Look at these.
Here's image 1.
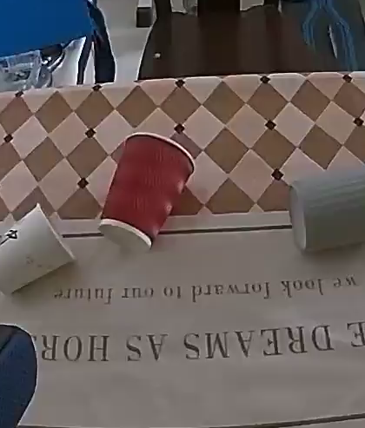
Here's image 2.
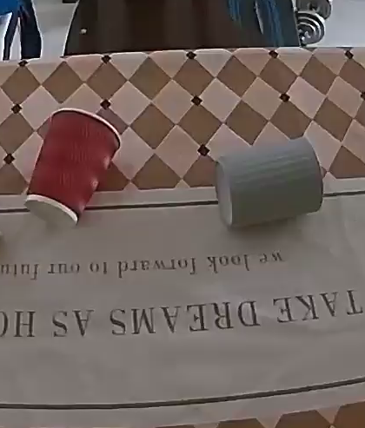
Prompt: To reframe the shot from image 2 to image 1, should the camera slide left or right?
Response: Left

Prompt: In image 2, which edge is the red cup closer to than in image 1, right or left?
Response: Left

